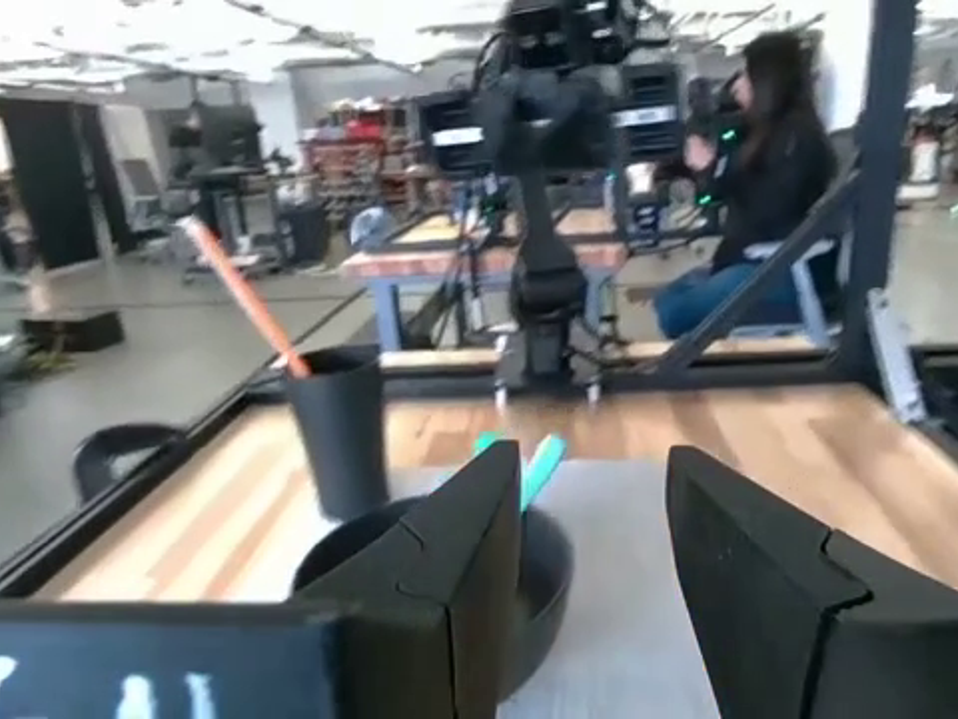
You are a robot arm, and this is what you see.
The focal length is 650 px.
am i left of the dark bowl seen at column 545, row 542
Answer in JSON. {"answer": false}
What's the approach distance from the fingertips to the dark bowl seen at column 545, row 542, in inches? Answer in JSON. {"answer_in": 9.1}
